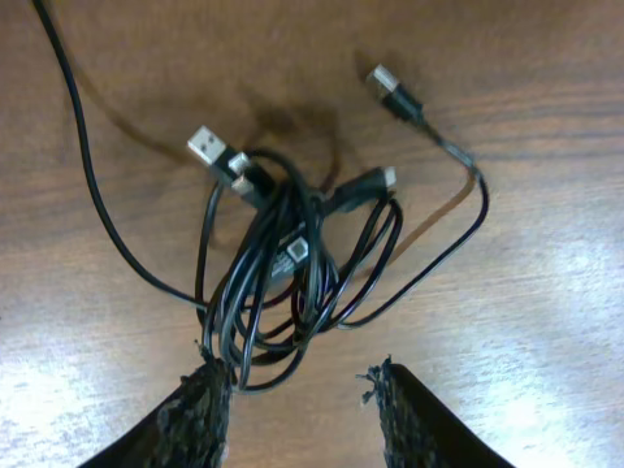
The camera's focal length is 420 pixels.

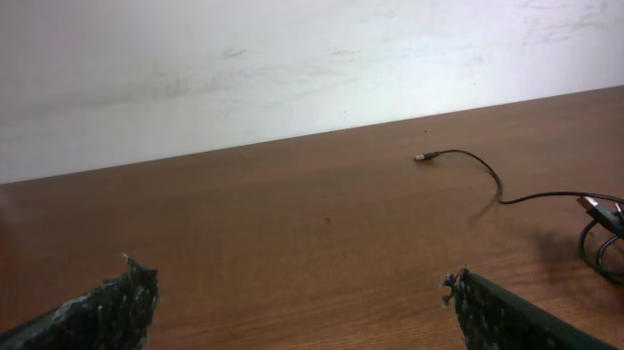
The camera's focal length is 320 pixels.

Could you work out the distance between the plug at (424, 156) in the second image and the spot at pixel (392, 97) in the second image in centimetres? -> 17.7 centimetres
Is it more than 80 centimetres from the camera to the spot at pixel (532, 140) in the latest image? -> no
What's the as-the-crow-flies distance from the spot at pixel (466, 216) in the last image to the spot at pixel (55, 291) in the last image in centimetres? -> 47.0 centimetres
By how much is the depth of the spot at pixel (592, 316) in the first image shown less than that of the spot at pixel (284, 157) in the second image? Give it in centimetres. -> 30.1 centimetres
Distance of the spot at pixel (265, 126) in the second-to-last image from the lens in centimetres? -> 21.1 centimetres
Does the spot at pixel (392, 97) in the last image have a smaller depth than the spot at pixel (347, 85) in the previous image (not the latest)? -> no
